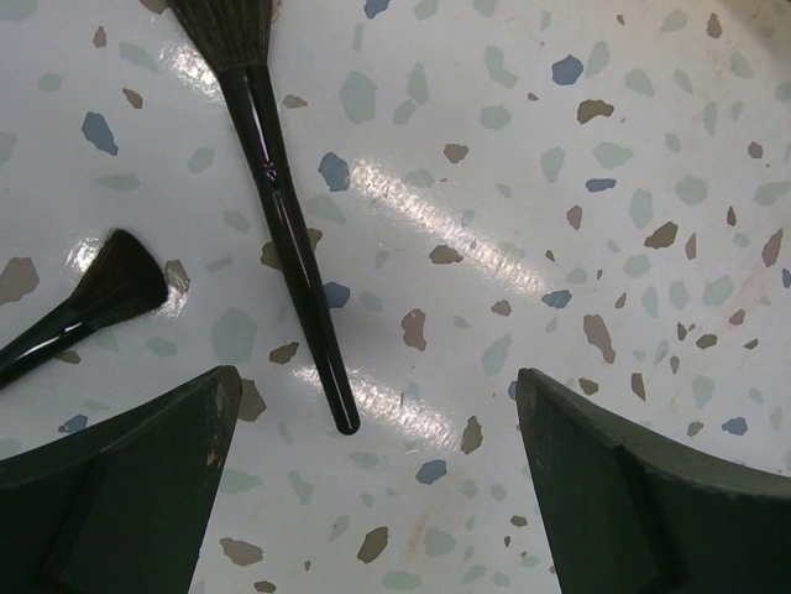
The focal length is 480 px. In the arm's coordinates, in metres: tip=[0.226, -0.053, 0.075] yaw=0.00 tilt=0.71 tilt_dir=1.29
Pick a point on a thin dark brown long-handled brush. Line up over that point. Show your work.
Thin dark brown long-handled brush: at (287, 210)
Spot straight below the gripper: (347, 333)
Error right in the picture ≈ -0.024 m
Error up in the picture ≈ 0.053 m
Picture right, in the arm's axes = (cos(yaw), sin(yaw)) = (cos(0.00), sin(0.00)) = (1.000, 0.000)
Picture up, in the arm's axes = (-sin(yaw), cos(yaw)) = (0.000, 1.000)
Move = error right · picture right + error up · picture up = -0.024 · (1.000, 0.000) + 0.053 · (0.000, 1.000) = (-0.024, 0.053) m
Target = tip + move = (0.226, -0.053) + (-0.024, 0.053) = (0.202, 0.000) m
Distance to move = √((-0.024)² + 0.053²) = 0.058 m
Lined up to begin with (within 0.02 m)? 0.058 ≥ 0.02, so no
